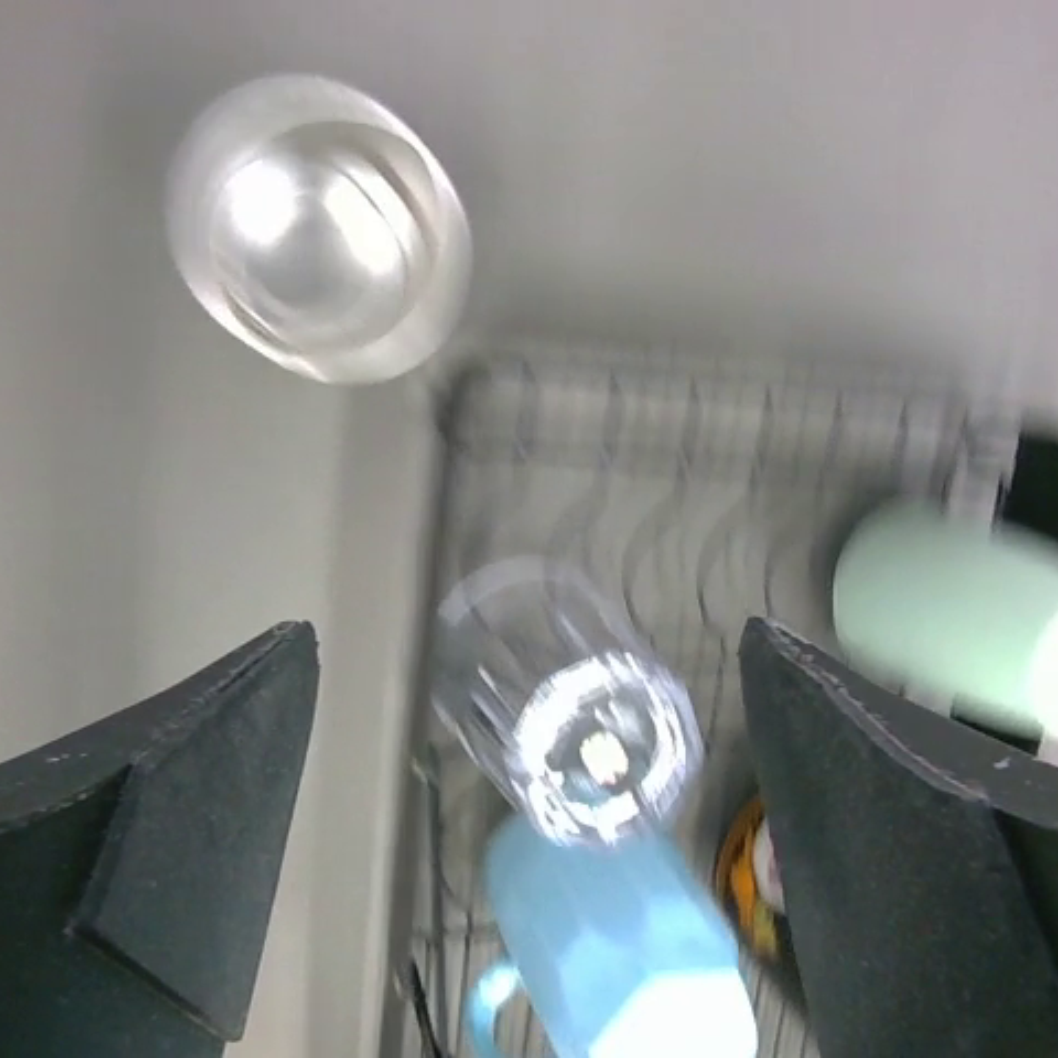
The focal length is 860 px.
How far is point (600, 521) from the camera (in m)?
0.370
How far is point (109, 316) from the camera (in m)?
0.310
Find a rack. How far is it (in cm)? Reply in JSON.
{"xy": [697, 483], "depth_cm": 37.8}
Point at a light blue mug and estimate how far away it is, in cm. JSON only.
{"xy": [624, 953], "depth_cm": 29.4}
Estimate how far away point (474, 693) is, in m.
0.328
